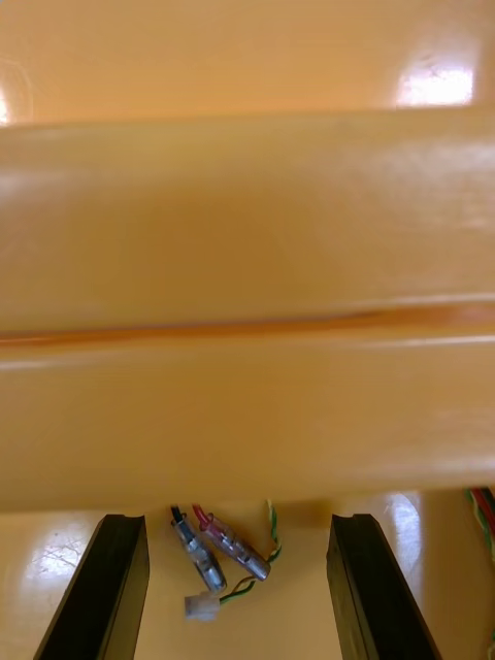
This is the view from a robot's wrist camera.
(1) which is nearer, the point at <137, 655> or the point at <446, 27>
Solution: the point at <446, 27>
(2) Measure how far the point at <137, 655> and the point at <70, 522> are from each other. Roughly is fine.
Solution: 2 in
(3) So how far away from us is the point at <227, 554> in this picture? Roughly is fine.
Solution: 4 in
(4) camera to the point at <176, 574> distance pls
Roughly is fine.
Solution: 4 in
